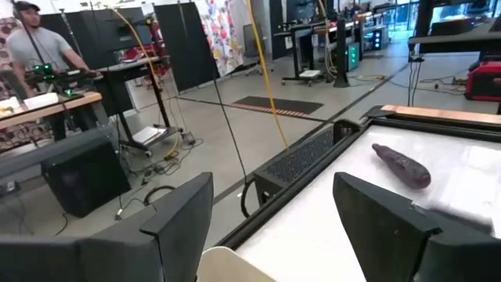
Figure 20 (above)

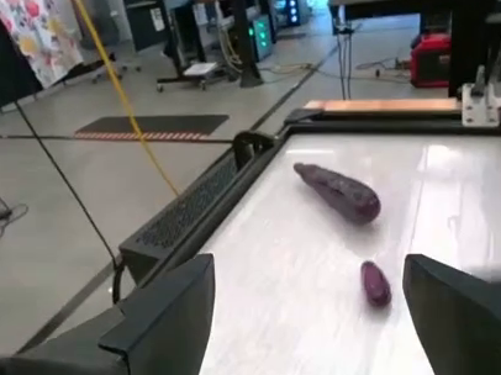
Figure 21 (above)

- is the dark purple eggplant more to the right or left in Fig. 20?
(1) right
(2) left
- (1)
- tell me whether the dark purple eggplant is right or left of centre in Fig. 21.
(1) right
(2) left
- (1)
